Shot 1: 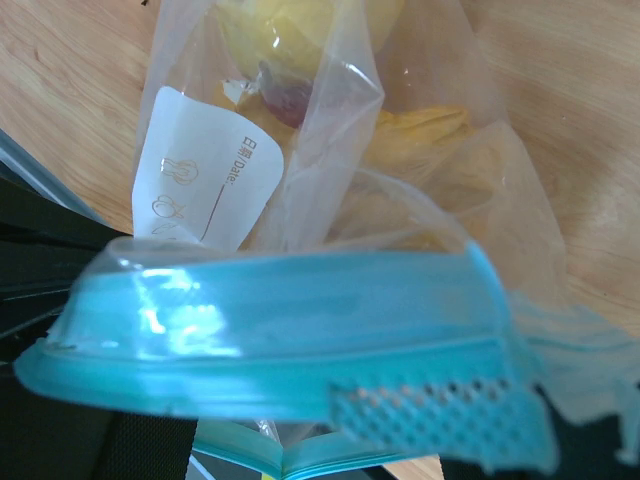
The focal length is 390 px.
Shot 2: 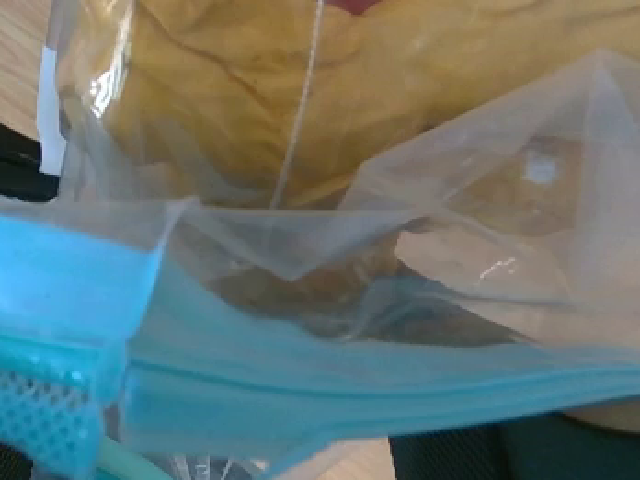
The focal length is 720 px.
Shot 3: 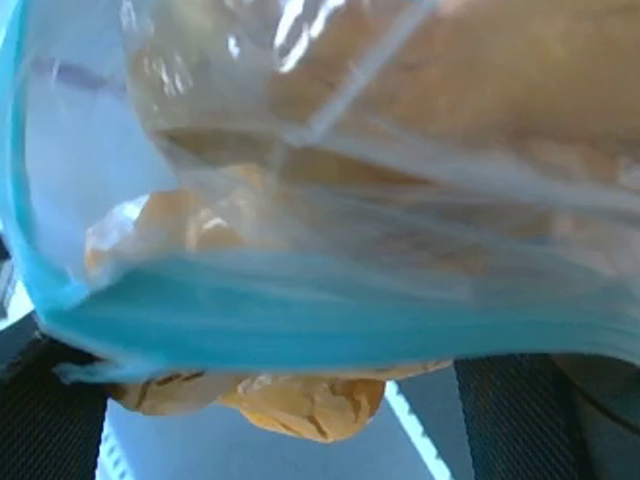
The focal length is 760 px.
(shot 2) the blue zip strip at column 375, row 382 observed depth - 0.088 meters
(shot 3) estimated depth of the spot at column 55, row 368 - 0.090 meters
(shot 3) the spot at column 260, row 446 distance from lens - 0.453 meters
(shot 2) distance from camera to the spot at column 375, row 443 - 0.079 meters
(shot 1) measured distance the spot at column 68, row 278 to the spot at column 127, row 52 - 0.180 meters
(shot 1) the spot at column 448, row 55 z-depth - 0.144 meters
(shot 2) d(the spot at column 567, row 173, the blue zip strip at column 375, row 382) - 0.112 meters
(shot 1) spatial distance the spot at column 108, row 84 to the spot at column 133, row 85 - 0.027 meters
